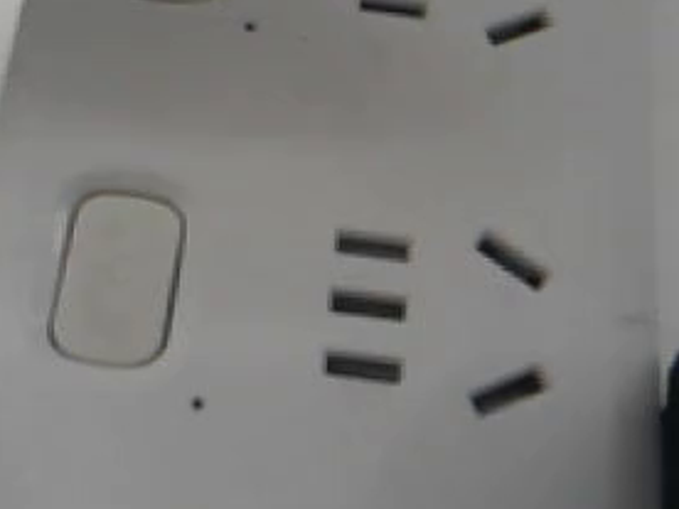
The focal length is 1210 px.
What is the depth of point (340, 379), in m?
0.11
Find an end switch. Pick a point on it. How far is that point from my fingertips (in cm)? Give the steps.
Where the fingertips would meet: pixel (300, 496), depth ≈ 12.0 cm
End switch: pixel (116, 279), depth ≈ 11.6 cm
Forward = object depth - fingertip depth = 11.6 - 12.0 = -0.4 cm
Right of the fingertips ≈ -1.8 cm
Down from the fingertips ≈ -2.2 cm
Total distance = √(forward² + right² + down²) = √((-0.4)² + (-1.8)² + (-2.2)²) = 2.9 cm
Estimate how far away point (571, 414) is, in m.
0.12
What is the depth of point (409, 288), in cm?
11.9
